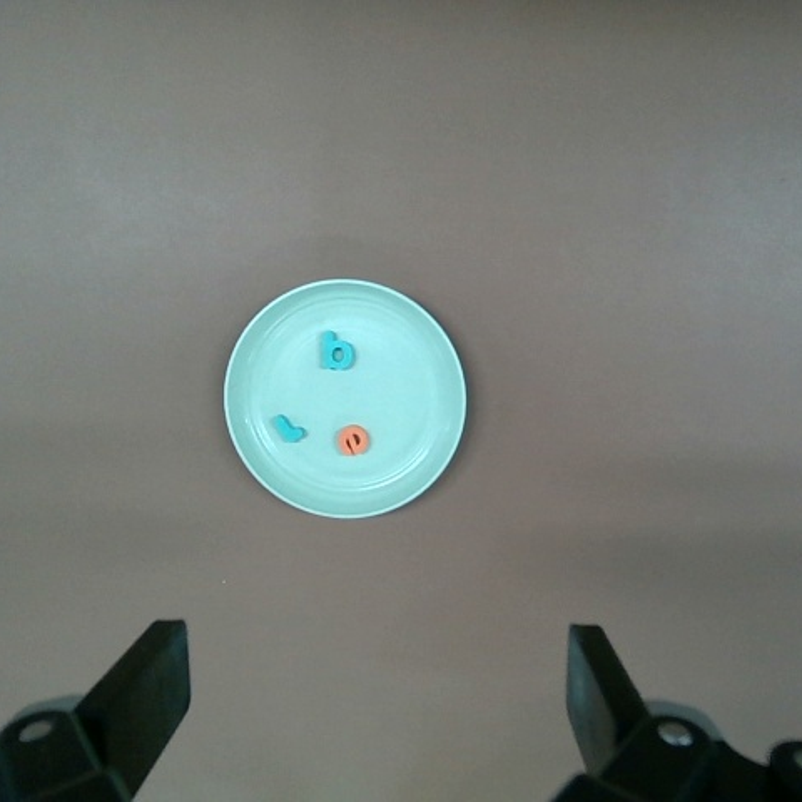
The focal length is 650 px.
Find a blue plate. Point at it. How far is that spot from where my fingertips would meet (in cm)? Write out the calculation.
Where the fingertips would meet: at (384, 638), depth: about 16.4 cm
Blue plate: at (340, 355), depth: about 54.2 cm
Forward = object depth - fingertip depth = 54.2 - 16.4 = 37.8 cm
Right of the fingertips: about -6.2 cm
Down from the fingertips: about -10.0 cm
Total distance = sqrt(forward^2 + right^2 + down^2) = sqrt(37.8^2 + (-6.2)^2 + (-10.0)^2) = 39.6 cm
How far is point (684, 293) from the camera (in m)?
0.535
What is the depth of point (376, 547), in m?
0.573
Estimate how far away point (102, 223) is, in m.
0.540
